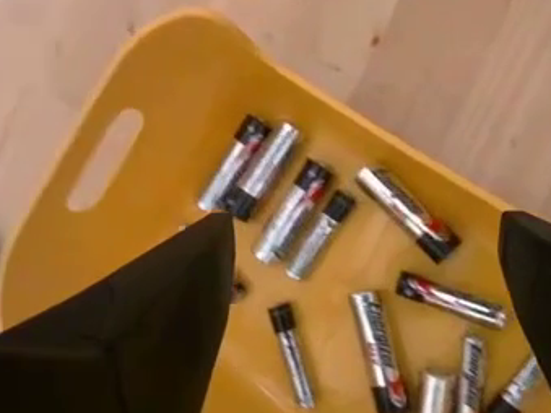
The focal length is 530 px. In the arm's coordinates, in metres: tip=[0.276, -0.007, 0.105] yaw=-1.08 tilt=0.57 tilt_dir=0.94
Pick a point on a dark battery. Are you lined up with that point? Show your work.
Dark battery: at (415, 286)
Going straight down, the gripper lands at: (414, 236)
Offset right in the picture ≈ -0.001 m
Offset up in the picture ≈ -0.019 m
Picture right, in the arm's axes = (cos(yaw), sin(yaw)) = (cos(-1.08), sin(-1.08)) = (0.471, -0.882)
Picture up, in the arm's axes = (-sin(yaw), cos(yaw)) = (0.882, 0.471)
Move = offset right * picture right + offset up * picture up = -0.001 * (0.471, -0.882) + (-0.019) * (0.882, 0.471) = (-0.017, -0.008) m
New position = tip + move = (0.276, -0.007) + (-0.017, -0.008) = (0.259, -0.015) m
Length of the move = sqrt((-0.017)^2 + (-0.008)^2) = 0.019 m
Lined up (within 0.02 m)? 0.019 < 0.02, so yes
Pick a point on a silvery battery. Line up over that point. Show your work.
Silvery battery: at (252, 132)
Going straight down, the gripper lands at: (414, 236)
Offset right in the picture ≈ -0.066 m
Offset up in the picture ≈ 0.043 m
Picture right, in the arm's axes = (cos(yaw), sin(yaw)) = (cos(-1.08), sin(-1.08)) = (0.471, -0.882)
Picture up, in the arm's axes = (-sin(yaw), cos(yaw)) = (0.882, 0.471)
Move = offset right * picture right + offset up * picture up = -0.066 * (0.471, -0.882) + 0.043 * (0.882, 0.471) = (0.007, 0.078) m
New position = tip + move = (0.276, -0.007) + (0.007, 0.078) = (0.283, 0.071) m
Length of the move = sqrt(0.007^2 + 0.078^2) = 0.078 m
Lined up before the move (within 0.02 m)? 0.078 >= 0.02, so no
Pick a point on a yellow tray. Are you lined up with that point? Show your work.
Yellow tray: at (194, 75)
Going straight down, the gripper lands at: (414, 236)
Offset right in the picture ≈ -0.078 m
Offset up in the picture ≈ 0.060 m
Picture right, in the arm's axes = (cos(yaw), sin(yaw)) = (cos(-1.08), sin(-1.08)) = (0.471, -0.882)
Picture up, in the arm's axes = (-sin(yaw), cos(yaw)) = (0.882, 0.471)
Move = offset right * picture right + offset up * picture up = -0.078 * (0.471, -0.882) + 0.060 * (0.882, 0.471) = (0.016, 0.097) m
New position = tip + move = (0.276, -0.007) + (0.016, 0.097) = (0.292, 0.090) m
Length of the move = sqrt(0.016^2 + 0.097^2) = 0.098 m
Lined up (within 0.02 m)? 0.098 >= 0.02, so no
